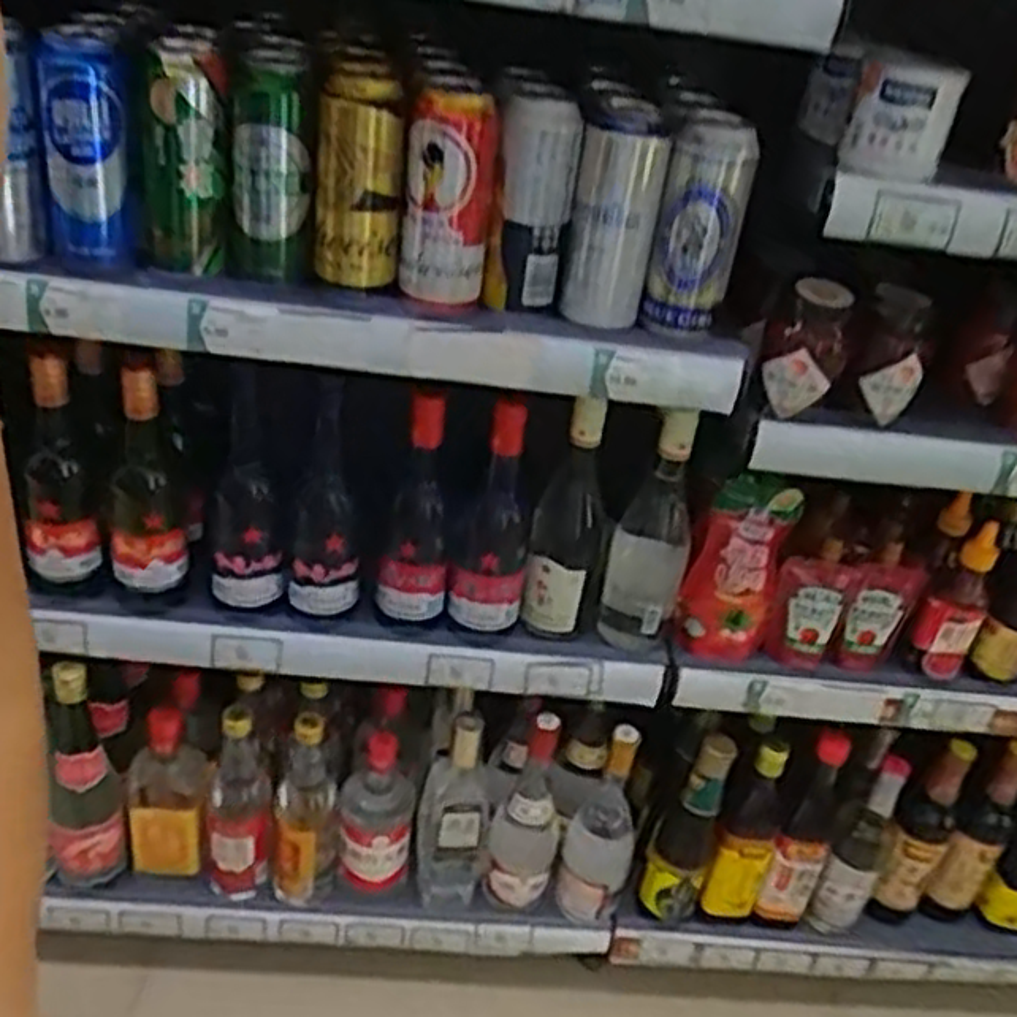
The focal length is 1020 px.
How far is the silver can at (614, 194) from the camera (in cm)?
78.7
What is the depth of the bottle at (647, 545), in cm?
94.3
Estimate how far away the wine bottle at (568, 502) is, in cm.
93.1
